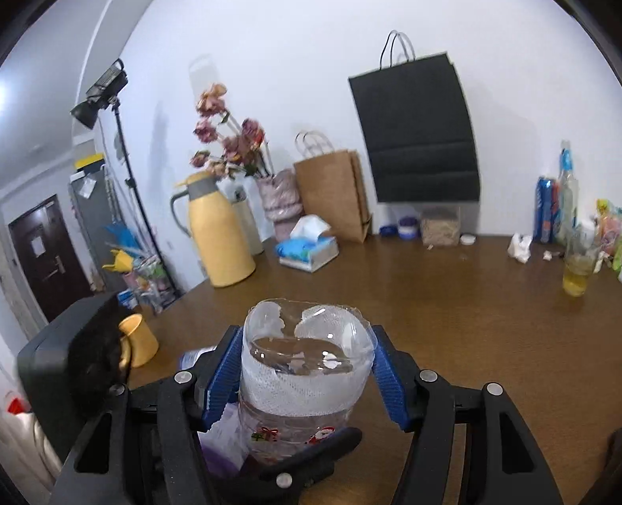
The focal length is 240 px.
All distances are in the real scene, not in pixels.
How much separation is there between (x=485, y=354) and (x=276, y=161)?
0.796 meters

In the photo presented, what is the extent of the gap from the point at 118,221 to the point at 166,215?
1.327 meters

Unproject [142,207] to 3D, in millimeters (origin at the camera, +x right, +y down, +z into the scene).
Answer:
(-731, -208, 861)

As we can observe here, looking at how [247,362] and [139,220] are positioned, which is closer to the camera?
[247,362]

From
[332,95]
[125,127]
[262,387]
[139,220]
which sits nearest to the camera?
[262,387]

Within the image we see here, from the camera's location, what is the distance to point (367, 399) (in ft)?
0.791

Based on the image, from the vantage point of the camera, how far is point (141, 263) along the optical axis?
67.70 inches

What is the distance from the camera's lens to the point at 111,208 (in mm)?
1995

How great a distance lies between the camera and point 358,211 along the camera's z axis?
0.656 m

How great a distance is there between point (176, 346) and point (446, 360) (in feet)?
1.584

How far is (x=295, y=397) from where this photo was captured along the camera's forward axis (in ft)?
0.280

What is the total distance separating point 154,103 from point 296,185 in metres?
1.136

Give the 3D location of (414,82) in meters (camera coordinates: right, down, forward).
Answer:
(0.213, -0.352, 0.376)

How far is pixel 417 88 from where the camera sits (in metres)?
0.380

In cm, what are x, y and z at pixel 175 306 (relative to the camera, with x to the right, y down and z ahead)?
(-37.3, 14.6, 58.3)

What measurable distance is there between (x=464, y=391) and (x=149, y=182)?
6.238 ft

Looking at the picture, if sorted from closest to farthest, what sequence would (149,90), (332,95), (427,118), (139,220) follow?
(427,118) → (332,95) → (149,90) → (139,220)

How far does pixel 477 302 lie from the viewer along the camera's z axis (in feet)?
1.083

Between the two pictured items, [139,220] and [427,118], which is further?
[139,220]

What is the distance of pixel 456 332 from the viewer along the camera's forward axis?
29.3 centimetres

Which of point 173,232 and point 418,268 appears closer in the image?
point 418,268

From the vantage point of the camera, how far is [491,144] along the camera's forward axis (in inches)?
16.89

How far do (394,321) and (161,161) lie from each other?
150.3 centimetres
